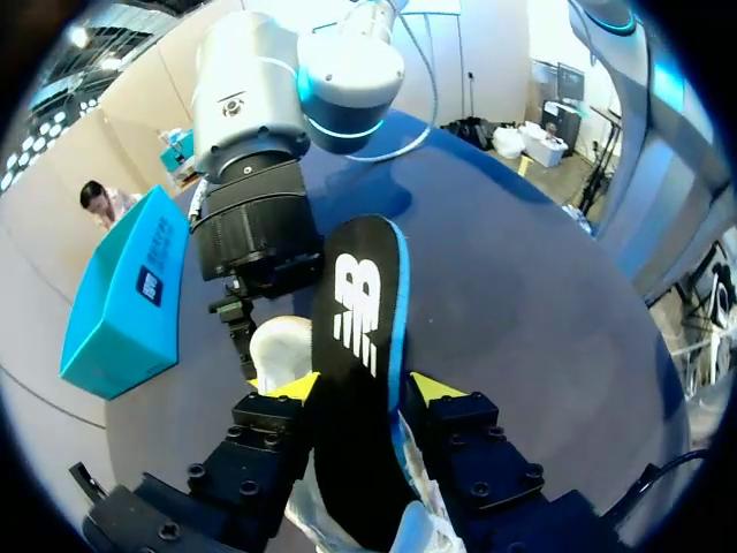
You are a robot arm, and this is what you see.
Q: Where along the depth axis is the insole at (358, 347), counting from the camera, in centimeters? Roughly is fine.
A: approximately 11 centimeters
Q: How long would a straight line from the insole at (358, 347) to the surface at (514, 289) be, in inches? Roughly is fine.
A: approximately 9 inches
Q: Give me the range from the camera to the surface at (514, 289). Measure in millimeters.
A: approximately 241 millimeters
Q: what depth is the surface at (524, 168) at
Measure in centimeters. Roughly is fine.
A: approximately 156 centimeters
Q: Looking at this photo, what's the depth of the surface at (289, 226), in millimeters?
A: approximately 127 millimeters
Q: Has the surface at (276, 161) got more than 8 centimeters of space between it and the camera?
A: yep
